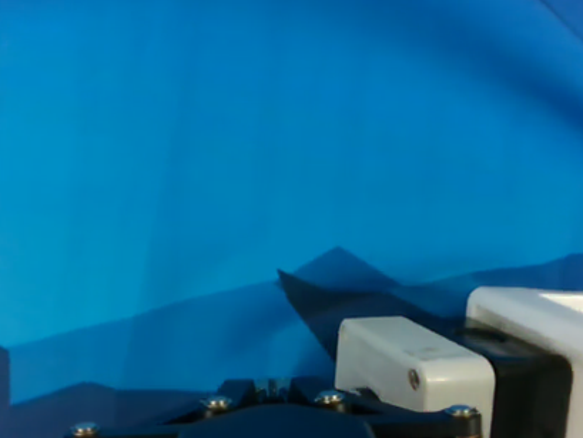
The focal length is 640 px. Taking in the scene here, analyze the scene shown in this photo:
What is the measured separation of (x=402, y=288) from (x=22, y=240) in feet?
0.57

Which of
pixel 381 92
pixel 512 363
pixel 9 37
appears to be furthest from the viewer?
pixel 381 92

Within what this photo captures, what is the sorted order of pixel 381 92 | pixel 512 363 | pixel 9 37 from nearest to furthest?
pixel 512 363 < pixel 9 37 < pixel 381 92

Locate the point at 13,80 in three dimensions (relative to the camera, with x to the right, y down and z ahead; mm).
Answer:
(-118, -59, 272)

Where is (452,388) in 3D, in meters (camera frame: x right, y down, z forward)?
(0.051, 0.054, 0.207)

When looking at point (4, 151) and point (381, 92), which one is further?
point (381, 92)

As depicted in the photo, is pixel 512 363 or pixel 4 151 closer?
pixel 512 363

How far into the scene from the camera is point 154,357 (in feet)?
0.96

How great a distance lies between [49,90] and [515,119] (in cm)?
21.5

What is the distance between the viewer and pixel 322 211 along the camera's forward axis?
301mm

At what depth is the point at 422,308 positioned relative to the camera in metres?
0.31

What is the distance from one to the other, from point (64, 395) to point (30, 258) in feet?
0.21

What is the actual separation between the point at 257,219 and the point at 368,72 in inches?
3.35

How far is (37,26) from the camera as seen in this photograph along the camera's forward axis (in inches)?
10.69

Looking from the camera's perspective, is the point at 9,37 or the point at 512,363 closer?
the point at 512,363

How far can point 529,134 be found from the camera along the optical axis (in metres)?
0.32

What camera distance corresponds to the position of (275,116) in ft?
0.96

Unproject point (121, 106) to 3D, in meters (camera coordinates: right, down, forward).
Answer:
(-0.074, -0.049, 0.281)

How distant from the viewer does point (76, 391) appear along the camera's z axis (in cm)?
28.9

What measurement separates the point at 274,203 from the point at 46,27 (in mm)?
123

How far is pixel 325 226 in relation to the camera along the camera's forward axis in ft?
0.99

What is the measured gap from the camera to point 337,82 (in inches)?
11.66

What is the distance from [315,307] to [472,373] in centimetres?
10.6
